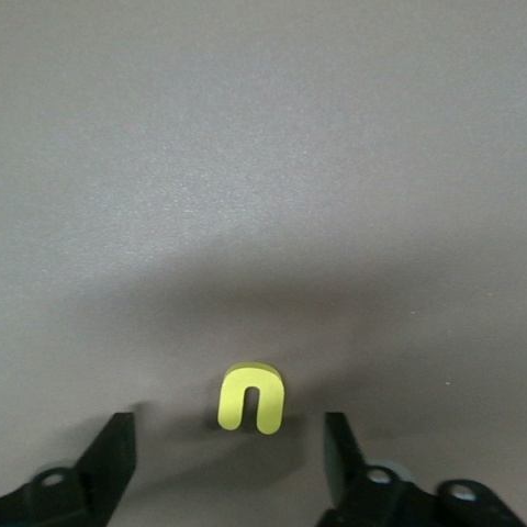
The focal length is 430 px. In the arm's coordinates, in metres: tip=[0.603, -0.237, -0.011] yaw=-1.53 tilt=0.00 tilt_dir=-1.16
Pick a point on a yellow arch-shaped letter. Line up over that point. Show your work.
Yellow arch-shaped letter: pixel (253, 379)
Where the gripper would land: (229, 429)
Gap right in the picture ~ 0.010 m
Gap up in the picture ~ 0.022 m
Picture right, in the arm's axes = (cos(yaw), sin(yaw)) = (cos(-1.53), sin(-1.53)) = (0.041, -0.999)
Picture up, in the arm's axes = (-sin(yaw), cos(yaw)) = (0.999, 0.041)
Move = gap right * picture right + gap up * picture up = 0.010 * (0.041, -0.999) + 0.022 * (0.999, 0.041) = (0.022, -0.009) m
New position = tip + move = (0.603, -0.237) + (0.022, -0.009) = (0.625, -0.246) m
Distance to move = sqrt(0.022**2 + (-0.009)**2) = 0.024 m
Lined up before moving (within 0.02 m)? 0.024 >= 0.02, so no
